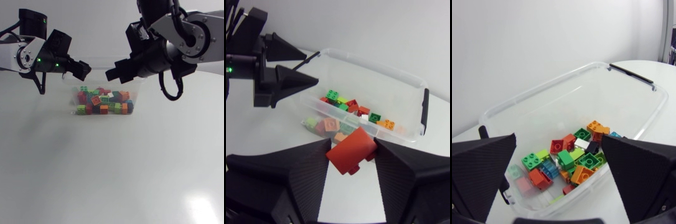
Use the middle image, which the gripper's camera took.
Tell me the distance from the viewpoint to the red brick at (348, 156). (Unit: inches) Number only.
3.7
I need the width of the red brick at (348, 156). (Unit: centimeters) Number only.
2.0
